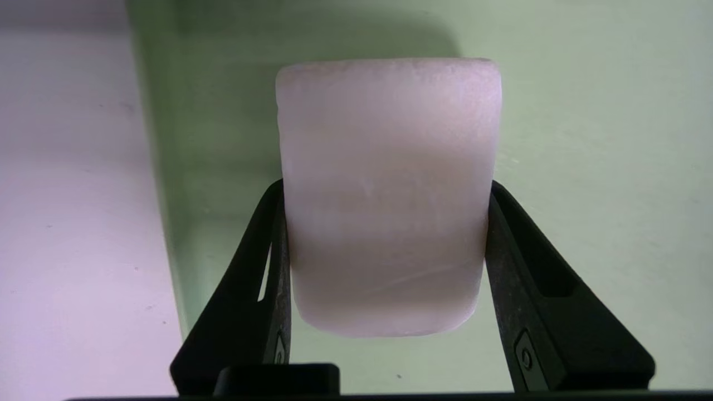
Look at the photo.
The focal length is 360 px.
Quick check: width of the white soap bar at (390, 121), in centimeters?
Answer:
5.9 centimeters
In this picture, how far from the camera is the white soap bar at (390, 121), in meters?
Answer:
0.096 meters
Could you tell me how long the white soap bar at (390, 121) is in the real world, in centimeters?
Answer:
8.4 centimeters
